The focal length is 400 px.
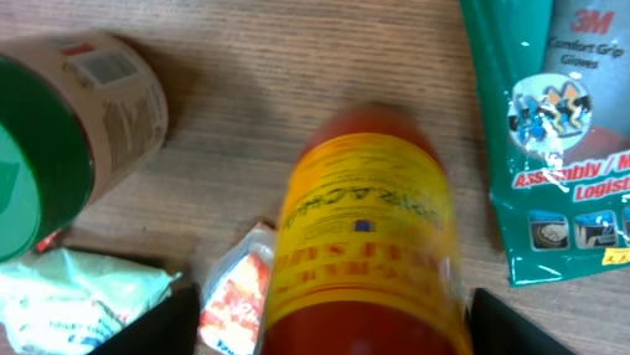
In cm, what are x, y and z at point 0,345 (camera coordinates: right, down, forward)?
(-21.7, 11.6, 29.2)

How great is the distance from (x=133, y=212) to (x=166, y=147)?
0.048 m

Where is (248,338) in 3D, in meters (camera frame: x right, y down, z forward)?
(-0.034, 0.083, 0.213)

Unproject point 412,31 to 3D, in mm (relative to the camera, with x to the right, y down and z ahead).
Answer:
(41, -61, 163)

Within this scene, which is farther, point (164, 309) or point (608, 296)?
point (608, 296)

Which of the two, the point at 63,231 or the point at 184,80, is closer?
the point at 184,80

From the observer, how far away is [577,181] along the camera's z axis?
0.512 ft

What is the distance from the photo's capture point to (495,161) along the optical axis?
16.6 centimetres

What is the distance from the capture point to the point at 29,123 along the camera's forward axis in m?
0.119

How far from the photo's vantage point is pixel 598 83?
0.458 ft

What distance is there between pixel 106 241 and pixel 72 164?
120 mm

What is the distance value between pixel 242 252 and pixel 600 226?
160 millimetres

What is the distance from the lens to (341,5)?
16.2 cm

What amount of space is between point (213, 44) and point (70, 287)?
15.3cm

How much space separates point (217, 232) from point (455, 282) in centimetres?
15.2

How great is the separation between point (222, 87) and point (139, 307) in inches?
4.76

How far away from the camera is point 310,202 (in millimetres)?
108

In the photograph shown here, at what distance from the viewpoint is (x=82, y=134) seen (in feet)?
0.442

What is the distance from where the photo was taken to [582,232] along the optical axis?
6.54 inches

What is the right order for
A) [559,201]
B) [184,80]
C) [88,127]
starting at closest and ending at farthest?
[88,127]
[559,201]
[184,80]

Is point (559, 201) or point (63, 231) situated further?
point (63, 231)

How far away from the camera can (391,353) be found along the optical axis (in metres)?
0.073

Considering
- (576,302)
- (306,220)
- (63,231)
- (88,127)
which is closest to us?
(306,220)
